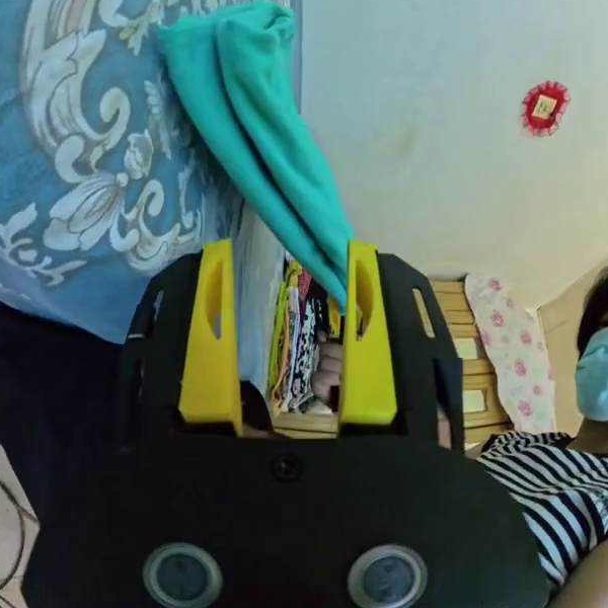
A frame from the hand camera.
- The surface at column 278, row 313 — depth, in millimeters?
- It's 1004 mm away.
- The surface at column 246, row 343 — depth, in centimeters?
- Its depth is about 48.4 cm.
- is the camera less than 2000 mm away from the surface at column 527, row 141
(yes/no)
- Yes.
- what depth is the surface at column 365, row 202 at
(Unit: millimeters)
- Maybe 1553 mm.
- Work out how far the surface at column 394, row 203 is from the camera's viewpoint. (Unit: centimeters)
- Around 154.1 cm.
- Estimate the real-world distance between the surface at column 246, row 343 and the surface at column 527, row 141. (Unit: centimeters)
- Just about 158.2 cm.
